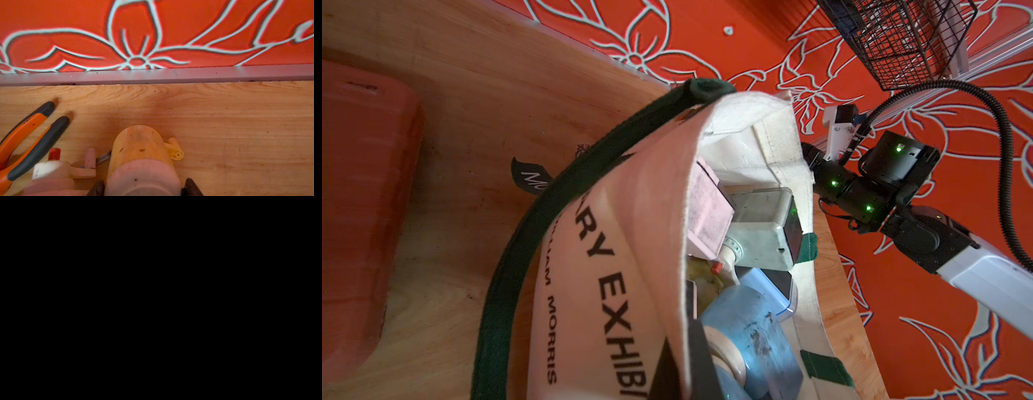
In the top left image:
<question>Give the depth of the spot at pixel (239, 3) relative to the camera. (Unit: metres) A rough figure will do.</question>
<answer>0.19 m</answer>
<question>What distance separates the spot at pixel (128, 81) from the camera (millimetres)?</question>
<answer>252 mm</answer>
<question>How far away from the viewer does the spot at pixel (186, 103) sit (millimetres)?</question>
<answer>219 mm</answer>
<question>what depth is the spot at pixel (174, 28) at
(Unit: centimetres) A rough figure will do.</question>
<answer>21 cm</answer>
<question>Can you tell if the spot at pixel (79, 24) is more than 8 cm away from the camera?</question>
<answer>yes</answer>
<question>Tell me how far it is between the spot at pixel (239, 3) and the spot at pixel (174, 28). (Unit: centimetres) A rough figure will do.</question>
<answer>8 cm</answer>
